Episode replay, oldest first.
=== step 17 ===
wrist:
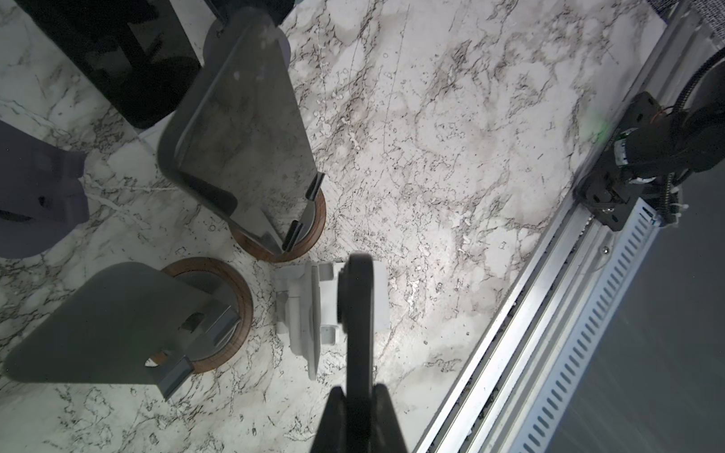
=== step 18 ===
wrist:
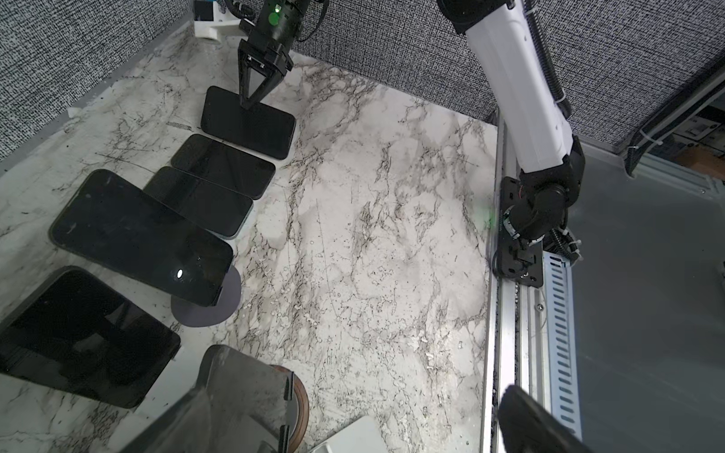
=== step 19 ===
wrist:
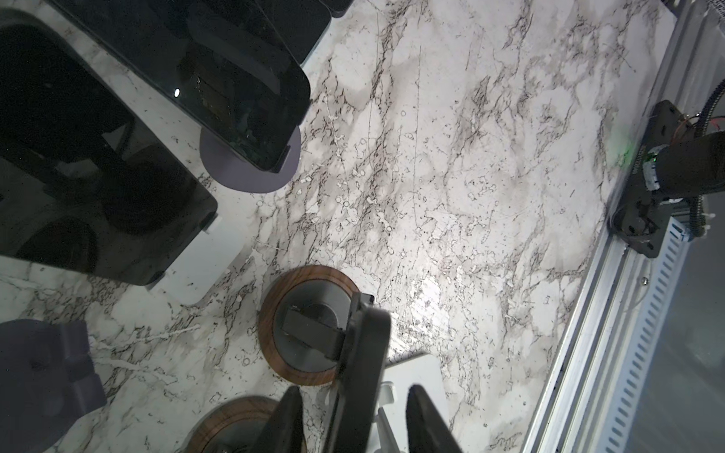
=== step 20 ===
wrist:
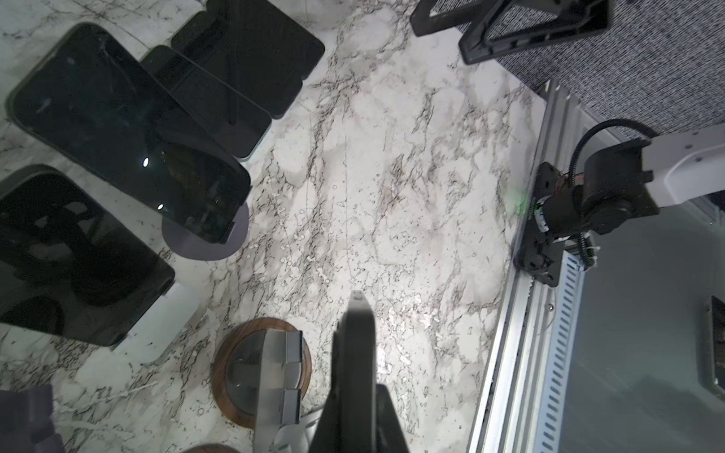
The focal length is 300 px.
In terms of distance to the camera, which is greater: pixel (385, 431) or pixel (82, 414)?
pixel (82, 414)
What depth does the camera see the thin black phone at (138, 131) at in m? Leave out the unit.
0.195
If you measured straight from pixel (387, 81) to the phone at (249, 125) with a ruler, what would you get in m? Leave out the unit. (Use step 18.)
0.377
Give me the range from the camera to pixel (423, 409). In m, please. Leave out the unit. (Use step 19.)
0.081
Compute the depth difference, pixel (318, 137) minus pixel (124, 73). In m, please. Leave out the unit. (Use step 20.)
0.208
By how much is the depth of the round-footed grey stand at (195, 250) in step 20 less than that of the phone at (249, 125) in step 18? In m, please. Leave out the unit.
0.212
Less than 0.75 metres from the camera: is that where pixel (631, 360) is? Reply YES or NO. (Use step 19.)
YES
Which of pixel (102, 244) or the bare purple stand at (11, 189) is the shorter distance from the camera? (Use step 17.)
bare purple stand at (11, 189)
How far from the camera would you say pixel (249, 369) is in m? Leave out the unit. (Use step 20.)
0.250
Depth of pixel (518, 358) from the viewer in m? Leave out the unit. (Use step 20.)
0.410
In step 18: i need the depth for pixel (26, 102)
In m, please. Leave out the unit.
0.443
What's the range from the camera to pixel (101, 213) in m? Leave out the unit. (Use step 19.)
0.138
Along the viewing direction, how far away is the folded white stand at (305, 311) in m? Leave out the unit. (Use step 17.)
0.177
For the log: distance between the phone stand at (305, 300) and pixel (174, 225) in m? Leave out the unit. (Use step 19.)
0.112
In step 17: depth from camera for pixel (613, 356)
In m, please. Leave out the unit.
0.376
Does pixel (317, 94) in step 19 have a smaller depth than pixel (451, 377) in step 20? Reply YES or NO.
YES
